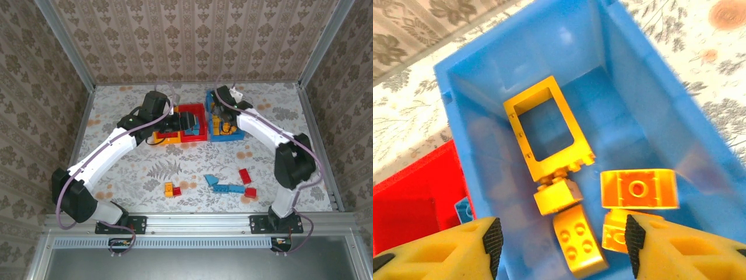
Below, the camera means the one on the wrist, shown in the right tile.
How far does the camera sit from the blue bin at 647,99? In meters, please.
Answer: 0.176
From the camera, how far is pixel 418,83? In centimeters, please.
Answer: 34.8
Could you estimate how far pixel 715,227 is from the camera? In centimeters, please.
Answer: 16.9
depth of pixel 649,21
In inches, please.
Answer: 10.5
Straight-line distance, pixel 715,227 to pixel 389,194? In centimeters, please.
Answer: 29.3
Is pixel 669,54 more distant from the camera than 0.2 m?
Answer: Yep.
